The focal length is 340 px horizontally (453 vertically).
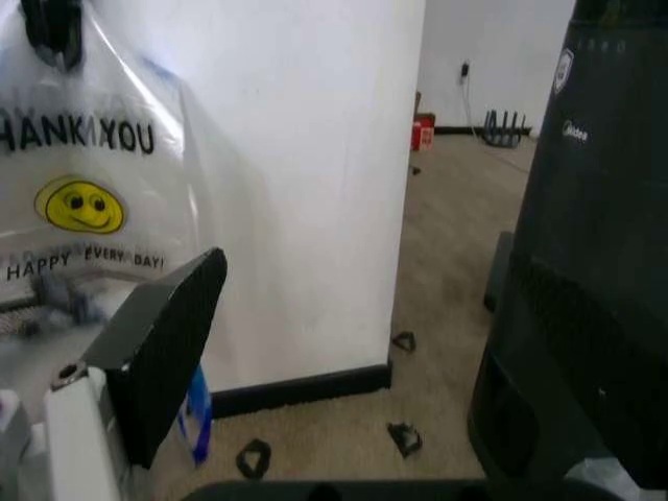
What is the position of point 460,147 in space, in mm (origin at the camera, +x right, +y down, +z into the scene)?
(1064, -641, 2760)

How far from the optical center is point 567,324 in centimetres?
9.2

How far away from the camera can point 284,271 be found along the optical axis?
2.058 feet

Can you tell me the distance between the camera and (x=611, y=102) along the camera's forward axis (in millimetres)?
412

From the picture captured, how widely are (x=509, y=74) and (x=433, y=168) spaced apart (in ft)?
4.204

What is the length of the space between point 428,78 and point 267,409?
2.598 metres

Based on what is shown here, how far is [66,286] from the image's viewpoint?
1.624ft

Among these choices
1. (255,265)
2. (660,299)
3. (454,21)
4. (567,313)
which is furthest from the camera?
(454,21)

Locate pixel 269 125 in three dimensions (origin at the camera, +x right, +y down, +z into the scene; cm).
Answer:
(-9.7, -15.1, 53.8)

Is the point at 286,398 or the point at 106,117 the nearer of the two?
the point at 106,117

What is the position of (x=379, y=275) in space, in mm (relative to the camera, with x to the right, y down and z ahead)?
(98, 34, 681)

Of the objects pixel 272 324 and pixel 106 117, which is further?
pixel 272 324

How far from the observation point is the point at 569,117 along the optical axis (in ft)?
1.509

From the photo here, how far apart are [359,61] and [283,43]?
0.122 metres

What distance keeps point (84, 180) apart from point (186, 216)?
152 millimetres

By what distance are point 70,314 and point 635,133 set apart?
0.780 m

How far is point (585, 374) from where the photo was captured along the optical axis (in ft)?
0.285

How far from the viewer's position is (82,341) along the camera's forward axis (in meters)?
0.515

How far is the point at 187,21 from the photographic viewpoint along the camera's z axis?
1.533 feet

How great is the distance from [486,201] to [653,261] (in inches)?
59.63

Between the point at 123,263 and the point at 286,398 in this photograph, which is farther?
the point at 286,398

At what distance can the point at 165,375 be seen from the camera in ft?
0.270

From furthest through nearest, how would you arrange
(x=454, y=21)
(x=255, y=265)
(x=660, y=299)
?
(x=454, y=21) → (x=255, y=265) → (x=660, y=299)
